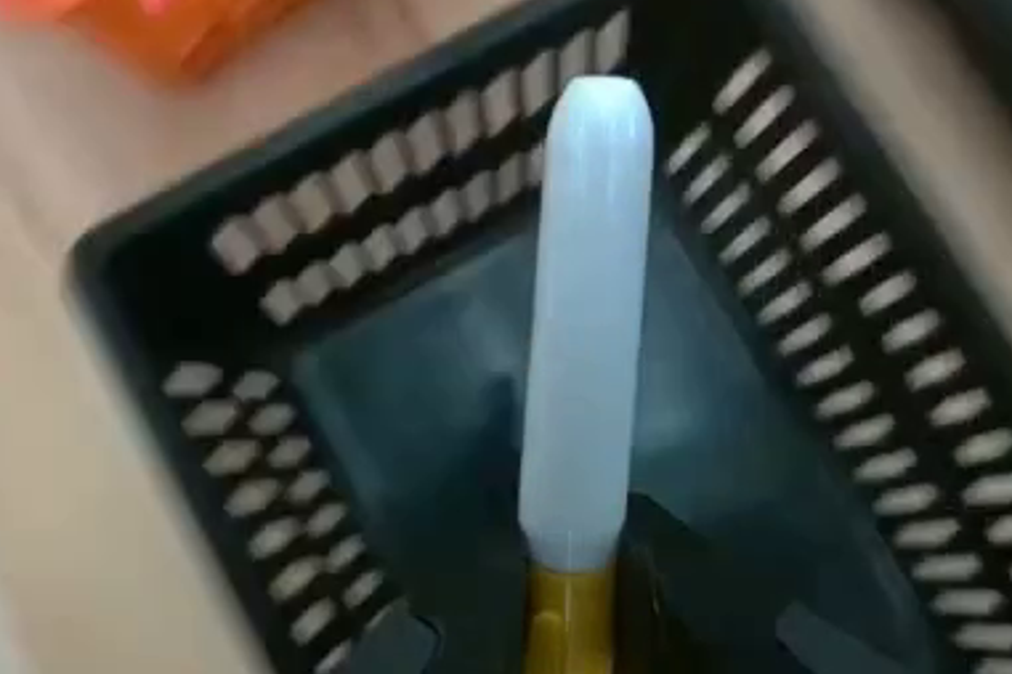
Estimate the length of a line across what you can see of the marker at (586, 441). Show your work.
Physical size: about 1.1 cm
Edge pixels: (524, 436), (630, 445)
Size in pixels = sqrt((630 - 524)^2 + (445 - 436)^2) = 106 px
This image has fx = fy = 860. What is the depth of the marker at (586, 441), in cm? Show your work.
Depth = focal length * physical size / size in pixels = 860 * 1.1 / 106 = 8.9 cm
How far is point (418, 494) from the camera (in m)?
0.167
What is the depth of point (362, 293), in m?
0.167
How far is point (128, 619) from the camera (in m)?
0.167
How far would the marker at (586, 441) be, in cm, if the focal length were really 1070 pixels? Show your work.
Depth = focal length * physical size / size in pixels = 1070 * 1.1 / 106 = 11.1 cm
